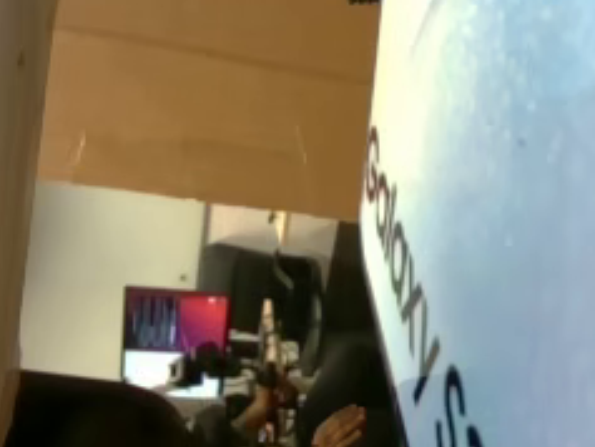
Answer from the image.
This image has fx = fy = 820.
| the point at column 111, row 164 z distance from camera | 0.84 m |
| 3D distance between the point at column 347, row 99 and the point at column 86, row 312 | 3.13 m |
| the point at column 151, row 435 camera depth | 0.31 m |
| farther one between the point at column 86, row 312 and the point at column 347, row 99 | the point at column 86, row 312 |
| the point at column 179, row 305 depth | 3.68 m |
